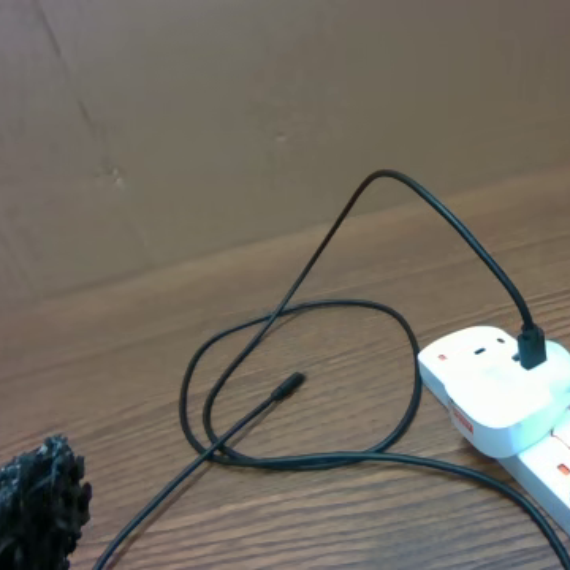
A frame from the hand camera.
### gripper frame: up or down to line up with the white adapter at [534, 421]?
down

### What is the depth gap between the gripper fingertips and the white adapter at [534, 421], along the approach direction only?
132 millimetres

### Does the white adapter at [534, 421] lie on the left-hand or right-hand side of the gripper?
right

